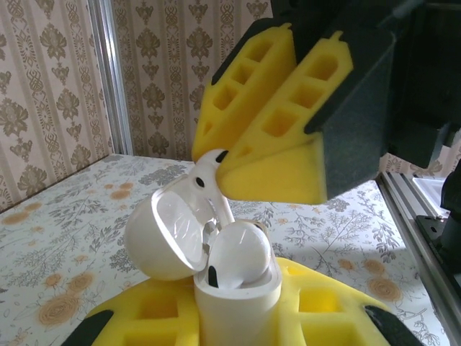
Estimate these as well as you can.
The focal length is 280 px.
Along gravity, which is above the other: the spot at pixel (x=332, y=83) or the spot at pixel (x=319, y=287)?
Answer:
spot at pixel (x=332, y=83)
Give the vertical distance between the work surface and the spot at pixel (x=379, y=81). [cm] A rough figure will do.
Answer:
27
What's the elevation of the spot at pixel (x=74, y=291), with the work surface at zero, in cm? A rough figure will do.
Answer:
0
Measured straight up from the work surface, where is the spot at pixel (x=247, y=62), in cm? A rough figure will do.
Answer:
28
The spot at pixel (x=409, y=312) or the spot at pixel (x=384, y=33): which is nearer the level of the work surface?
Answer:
spot at pixel (x=409, y=312)
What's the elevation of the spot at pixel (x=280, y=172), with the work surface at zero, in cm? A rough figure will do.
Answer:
24
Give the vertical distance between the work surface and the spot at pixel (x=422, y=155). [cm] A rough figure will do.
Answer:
24
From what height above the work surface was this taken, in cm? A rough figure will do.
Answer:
28
